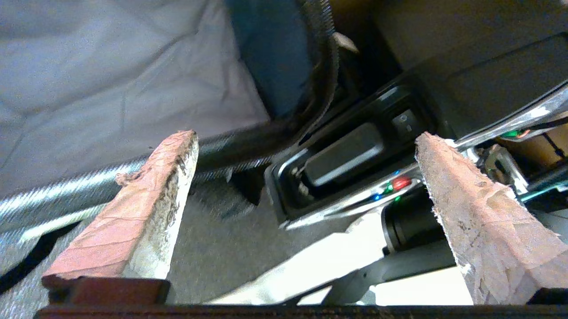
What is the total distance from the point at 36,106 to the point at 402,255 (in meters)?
0.459

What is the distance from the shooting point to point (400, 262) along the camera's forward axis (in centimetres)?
39.4

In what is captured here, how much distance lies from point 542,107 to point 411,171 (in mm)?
112

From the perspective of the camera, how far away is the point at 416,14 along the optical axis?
1.042ft

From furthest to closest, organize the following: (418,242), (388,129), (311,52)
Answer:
(418,242) → (388,129) → (311,52)

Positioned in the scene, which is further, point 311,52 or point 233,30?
point 233,30

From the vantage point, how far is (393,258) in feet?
1.328

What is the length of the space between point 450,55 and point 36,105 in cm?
38.0

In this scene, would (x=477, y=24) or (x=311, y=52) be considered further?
(x=477, y=24)

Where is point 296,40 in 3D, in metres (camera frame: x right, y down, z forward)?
(0.007, -0.087, 0.207)

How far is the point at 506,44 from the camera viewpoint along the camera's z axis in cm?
24.4

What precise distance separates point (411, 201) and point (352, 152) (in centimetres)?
17.5

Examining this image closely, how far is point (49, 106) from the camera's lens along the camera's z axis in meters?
0.268

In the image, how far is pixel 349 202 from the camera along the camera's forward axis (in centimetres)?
30.6

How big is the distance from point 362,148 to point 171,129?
0.189 m

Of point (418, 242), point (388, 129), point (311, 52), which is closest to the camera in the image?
point (311, 52)

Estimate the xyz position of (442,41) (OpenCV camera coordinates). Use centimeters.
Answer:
(16.3, -12.4, 29.5)

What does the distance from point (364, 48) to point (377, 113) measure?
0.116m

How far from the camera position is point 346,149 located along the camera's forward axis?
28.7 cm

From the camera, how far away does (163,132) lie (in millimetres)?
278

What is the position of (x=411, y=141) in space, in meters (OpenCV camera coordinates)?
(0.112, -0.017, 0.255)

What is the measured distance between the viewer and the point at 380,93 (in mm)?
268
